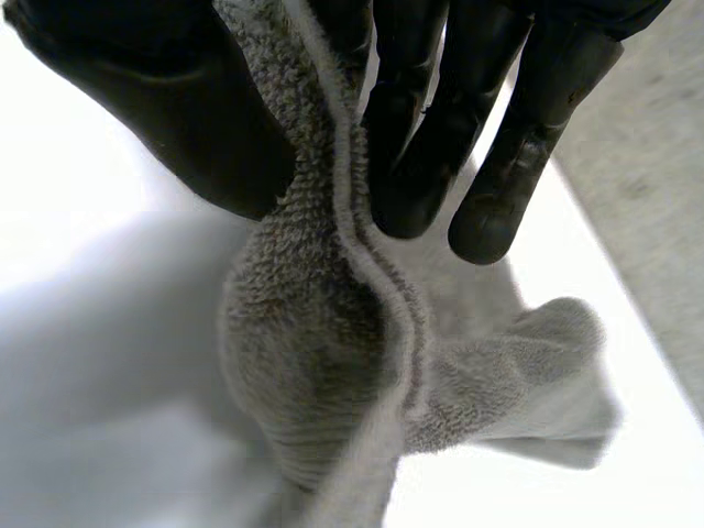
Work out whether the surface at [558, 188] or the surface at [142, 303] is the more distant one.
A. the surface at [142, 303]
B. the surface at [558, 188]
-> B
Any idea how far the surface at [655, 197] is from the backdrop at [650, 198] (cm)?
-> 0.5 centimeters.
How much distance lies between the surface at [18, 490] and the surface at [151, 307], point to point?
A. 3.5 centimeters
B. 7.1 centimeters
C. 0.8 centimeters
D. 1.7 centimeters
-> B
The backdrop at [650, 198] is less than 130 centimeters from camera, true?
A. Yes
B. No
-> A
